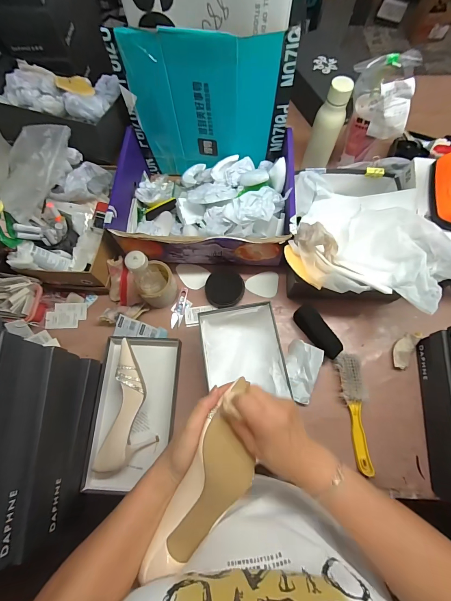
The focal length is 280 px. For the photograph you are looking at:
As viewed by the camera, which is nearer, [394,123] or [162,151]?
[394,123]

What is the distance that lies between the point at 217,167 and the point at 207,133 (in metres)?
0.076

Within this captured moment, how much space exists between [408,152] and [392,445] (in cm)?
70.4

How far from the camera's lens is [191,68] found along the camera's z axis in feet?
1.802

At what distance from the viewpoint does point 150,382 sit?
0.625 metres

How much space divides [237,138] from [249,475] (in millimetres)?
682

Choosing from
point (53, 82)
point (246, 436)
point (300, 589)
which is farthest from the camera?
point (53, 82)

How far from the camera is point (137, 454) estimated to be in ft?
1.877

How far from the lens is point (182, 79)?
56.8cm

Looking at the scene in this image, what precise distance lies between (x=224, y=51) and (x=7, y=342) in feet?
1.988

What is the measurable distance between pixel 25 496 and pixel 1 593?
0.327 feet

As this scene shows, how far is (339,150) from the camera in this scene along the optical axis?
747 millimetres

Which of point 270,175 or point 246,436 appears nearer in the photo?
point 246,436

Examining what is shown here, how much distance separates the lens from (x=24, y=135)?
2.018ft

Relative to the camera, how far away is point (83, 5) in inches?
31.14

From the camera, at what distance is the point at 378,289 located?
1.817 feet

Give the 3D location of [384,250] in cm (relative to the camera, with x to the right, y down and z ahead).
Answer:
(32.2, -10.2, 57.6)

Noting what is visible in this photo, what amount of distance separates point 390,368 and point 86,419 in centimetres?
64.1

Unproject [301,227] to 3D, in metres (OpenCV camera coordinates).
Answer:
(0.162, -0.157, 0.609)

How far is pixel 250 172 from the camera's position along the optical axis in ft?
2.249

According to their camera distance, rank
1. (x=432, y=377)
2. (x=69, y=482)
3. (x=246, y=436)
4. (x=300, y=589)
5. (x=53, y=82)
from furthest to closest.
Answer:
(x=53, y=82), (x=432, y=377), (x=69, y=482), (x=246, y=436), (x=300, y=589)

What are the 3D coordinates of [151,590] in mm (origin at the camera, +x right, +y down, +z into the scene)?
(-57, 223, 218)
